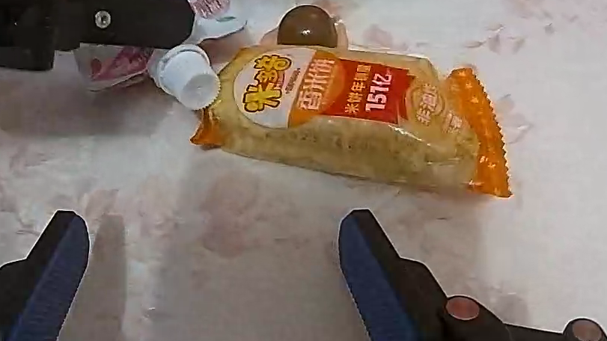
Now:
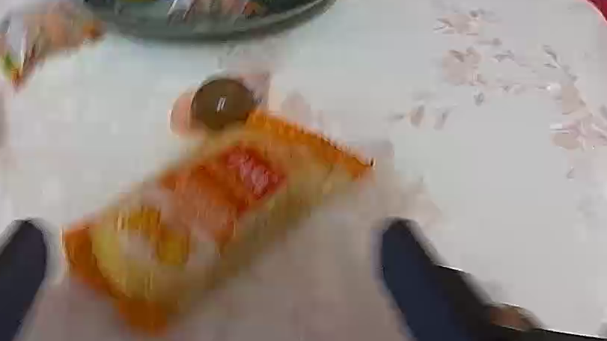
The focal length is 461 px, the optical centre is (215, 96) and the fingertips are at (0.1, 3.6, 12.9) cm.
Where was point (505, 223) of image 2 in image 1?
[592, 132]
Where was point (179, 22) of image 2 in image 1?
out of view
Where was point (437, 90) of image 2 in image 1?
[509, 22]
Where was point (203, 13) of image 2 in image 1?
out of view
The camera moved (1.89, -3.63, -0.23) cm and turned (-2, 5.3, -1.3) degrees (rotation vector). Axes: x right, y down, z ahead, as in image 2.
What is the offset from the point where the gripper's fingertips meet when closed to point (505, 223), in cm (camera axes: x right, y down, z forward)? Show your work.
Match in image 1: (592, 132)
Lens distortion: too large to triangulate
Depth ≈ 14.5 cm
Right of the camera ≈ 11.0 cm
Down from the camera ≈ 4.8 cm
Offset = (right, down, depth) − fingertips = (11.0, 4.8, 14.5) − (0.1, 3.6, 12.9) = (10.9, 1.2, 1.6) cm
If I closed now, would that point be between the fingertips? no
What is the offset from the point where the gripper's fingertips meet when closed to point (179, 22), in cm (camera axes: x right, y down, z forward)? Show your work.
Match in image 1: out of view, so can't triangulate
Depth ≈ 22.6 cm
Right of the camera = (x − centre x) × depth ÷ focal length = (179 − 215) × 22.6 ÷ 461 = -1.8 cm
Down from the camera = (y − centre y) × depth ÷ focal length = (22 − 96) × 22.6 ÷ 461 = -3.6 cm
Offset = (right, down, depth) − fingertips = (-1.8, -3.6, 22.6) − (0.1, 3.6, 12.9) = (-1.9, -7.2, 9.7) cm
If I closed now, would that point be between the fingertips? no
